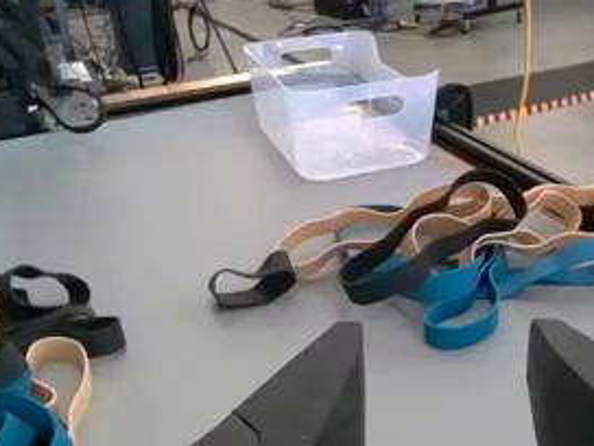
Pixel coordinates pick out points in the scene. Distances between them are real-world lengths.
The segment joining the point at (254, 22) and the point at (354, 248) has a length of 4.174 m.
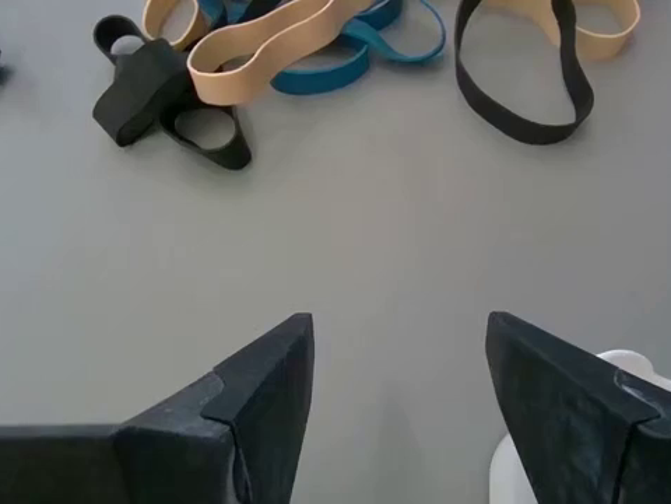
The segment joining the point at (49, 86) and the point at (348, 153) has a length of 0.174 m.
